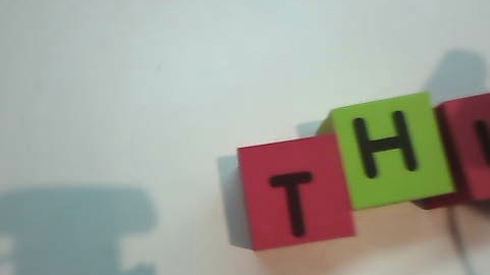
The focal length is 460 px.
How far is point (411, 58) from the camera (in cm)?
29.6
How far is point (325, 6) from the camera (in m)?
0.302
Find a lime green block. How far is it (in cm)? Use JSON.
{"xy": [392, 155], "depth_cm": 23.4}
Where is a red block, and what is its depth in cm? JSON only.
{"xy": [297, 201], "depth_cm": 22.9}
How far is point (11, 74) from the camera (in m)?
0.292
